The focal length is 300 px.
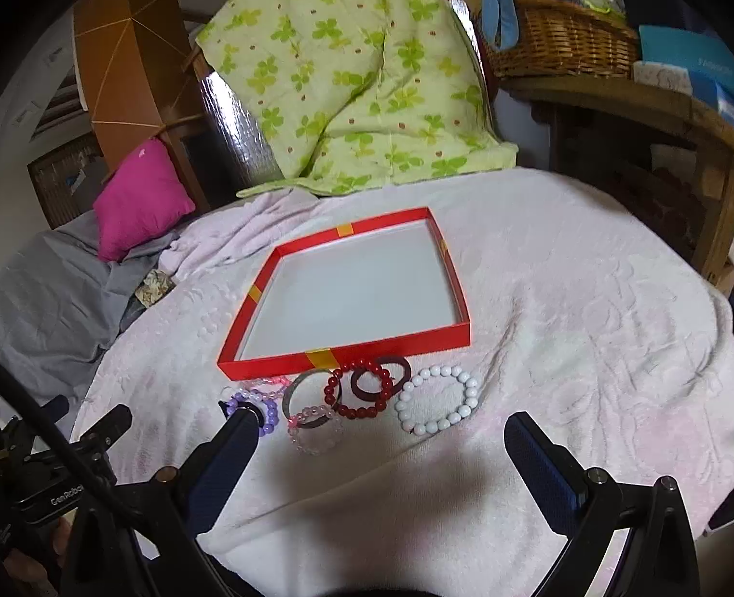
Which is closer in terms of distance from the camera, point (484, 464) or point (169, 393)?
point (484, 464)

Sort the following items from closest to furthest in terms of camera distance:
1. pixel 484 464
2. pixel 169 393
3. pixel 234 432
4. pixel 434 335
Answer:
pixel 234 432
pixel 484 464
pixel 434 335
pixel 169 393

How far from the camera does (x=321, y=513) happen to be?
0.576 ft

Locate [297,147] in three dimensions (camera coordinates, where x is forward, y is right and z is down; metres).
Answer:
(0.871, -0.231, -0.498)

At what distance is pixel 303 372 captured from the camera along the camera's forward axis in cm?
28.3

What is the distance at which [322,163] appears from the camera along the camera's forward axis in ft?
2.912

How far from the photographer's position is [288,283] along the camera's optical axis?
43.1 centimetres

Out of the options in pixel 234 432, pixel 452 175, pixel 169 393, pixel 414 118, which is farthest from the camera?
pixel 414 118

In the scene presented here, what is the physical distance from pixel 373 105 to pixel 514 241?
0.707m

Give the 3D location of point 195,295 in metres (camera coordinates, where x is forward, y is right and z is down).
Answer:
(0.546, -0.358, -0.014)

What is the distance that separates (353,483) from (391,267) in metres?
0.266

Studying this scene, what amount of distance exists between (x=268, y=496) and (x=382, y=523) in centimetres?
9.9

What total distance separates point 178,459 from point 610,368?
442mm

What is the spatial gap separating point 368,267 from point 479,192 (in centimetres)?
31.0

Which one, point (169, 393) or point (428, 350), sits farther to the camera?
point (169, 393)

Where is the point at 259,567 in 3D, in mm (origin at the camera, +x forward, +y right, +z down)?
(150, -90, 209)

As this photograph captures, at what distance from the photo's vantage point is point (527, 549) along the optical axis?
0.118 metres

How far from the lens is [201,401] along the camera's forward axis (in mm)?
297

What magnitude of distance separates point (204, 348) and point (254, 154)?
3.003ft

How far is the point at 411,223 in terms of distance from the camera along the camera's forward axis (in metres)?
0.459

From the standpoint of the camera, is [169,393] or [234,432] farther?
[169,393]

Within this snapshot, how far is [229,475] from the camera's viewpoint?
0.076 meters

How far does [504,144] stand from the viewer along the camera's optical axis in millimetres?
687
